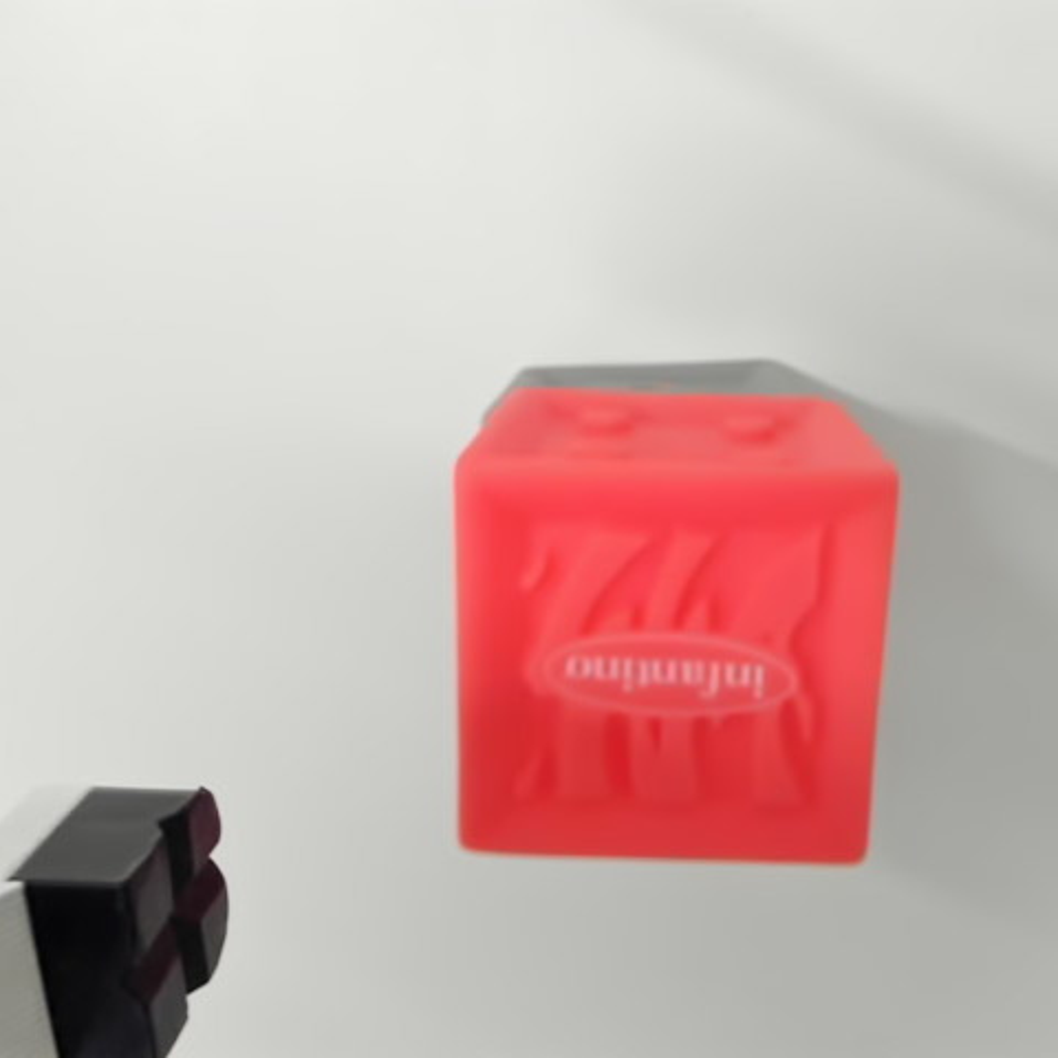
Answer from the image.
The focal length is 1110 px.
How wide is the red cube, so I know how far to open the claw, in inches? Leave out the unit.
2.1
